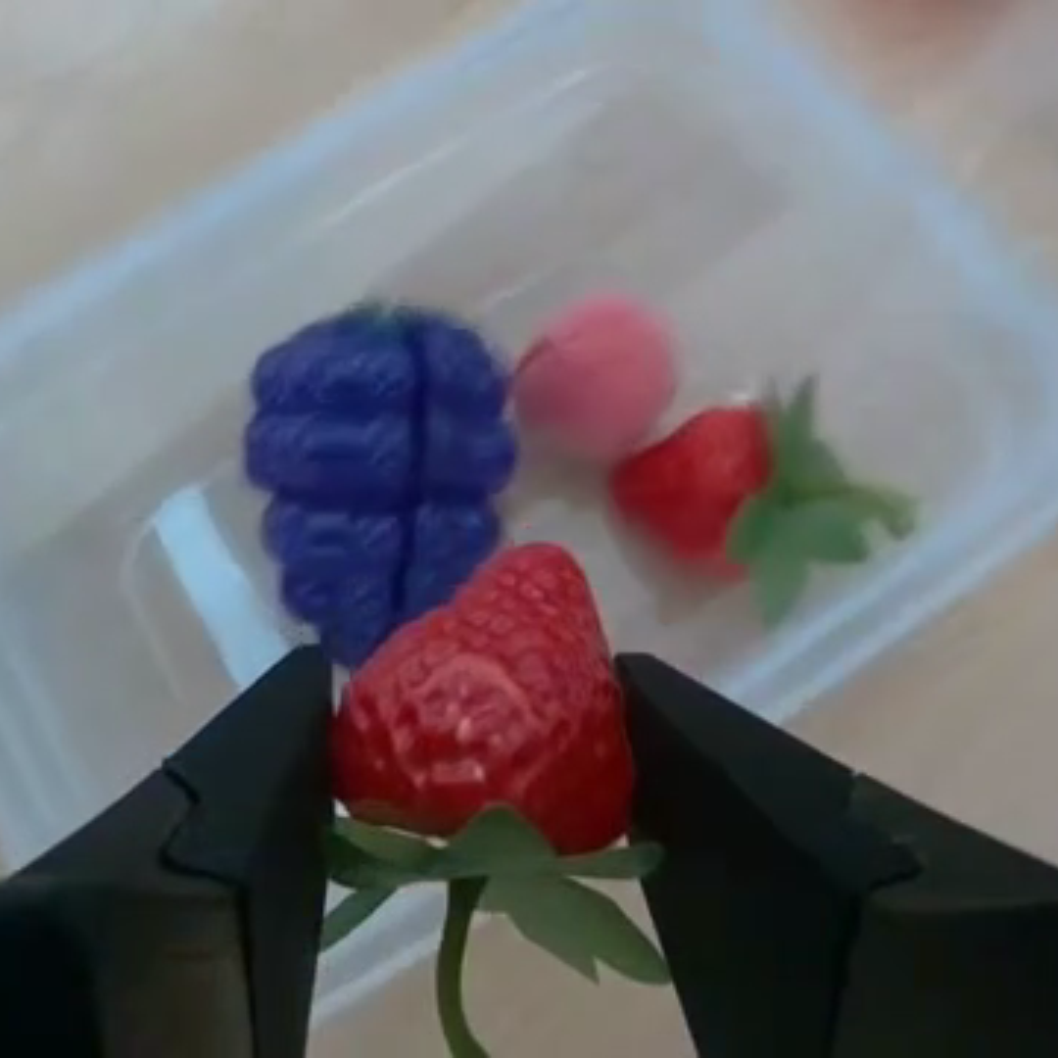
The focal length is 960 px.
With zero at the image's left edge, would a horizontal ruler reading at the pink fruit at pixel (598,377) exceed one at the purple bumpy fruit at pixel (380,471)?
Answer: yes
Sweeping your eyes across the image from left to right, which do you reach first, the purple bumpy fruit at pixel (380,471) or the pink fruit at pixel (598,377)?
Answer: the purple bumpy fruit
